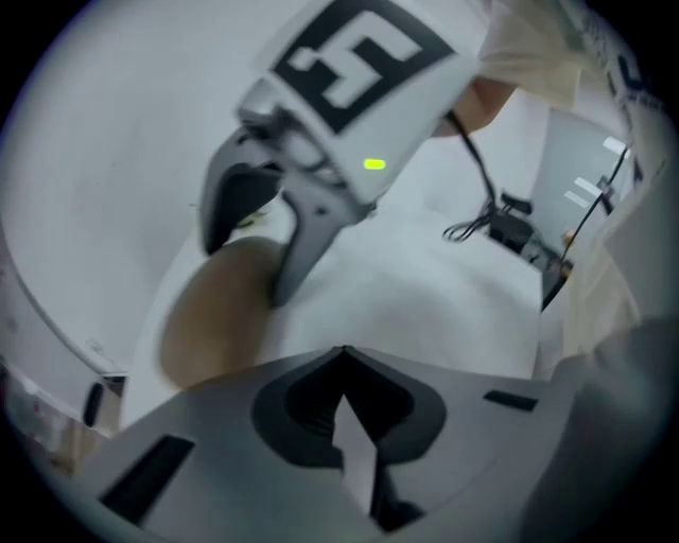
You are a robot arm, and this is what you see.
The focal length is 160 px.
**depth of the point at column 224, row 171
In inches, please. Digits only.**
4

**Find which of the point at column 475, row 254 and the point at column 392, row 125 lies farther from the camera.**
point at column 475, row 254

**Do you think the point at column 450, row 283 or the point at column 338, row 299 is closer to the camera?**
point at column 338, row 299

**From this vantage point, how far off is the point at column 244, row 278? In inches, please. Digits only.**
4

